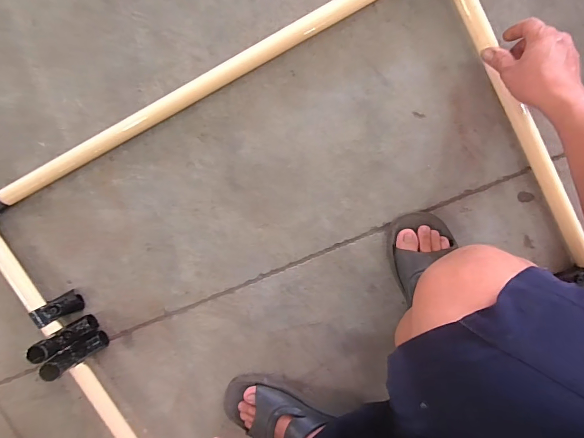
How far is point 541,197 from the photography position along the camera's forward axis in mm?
579

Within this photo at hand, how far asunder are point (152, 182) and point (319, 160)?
0.283 metres

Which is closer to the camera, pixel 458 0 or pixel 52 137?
pixel 458 0

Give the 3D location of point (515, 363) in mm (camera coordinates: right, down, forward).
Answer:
(114, 74, 177)

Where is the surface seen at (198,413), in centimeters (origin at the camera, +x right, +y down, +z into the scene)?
(-18.0, 37.6, 67.0)

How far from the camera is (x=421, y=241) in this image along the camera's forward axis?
1.880ft

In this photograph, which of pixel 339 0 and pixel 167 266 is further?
pixel 167 266

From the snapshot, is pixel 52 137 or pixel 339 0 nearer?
pixel 339 0

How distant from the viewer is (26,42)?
593mm

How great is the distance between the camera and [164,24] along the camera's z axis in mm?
581

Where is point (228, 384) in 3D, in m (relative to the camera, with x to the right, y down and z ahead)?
(-0.117, 0.307, 0.645)

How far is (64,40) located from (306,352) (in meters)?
0.655

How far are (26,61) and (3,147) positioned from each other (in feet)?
0.472

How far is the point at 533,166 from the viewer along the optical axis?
57.2cm

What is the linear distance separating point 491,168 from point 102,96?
2.105 ft

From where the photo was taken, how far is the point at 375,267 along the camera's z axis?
607 mm

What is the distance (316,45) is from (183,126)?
0.246 meters

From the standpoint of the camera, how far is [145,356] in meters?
0.650

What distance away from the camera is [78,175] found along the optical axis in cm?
61.1

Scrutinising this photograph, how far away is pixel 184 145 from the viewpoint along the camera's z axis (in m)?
0.598

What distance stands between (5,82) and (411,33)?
64.6cm
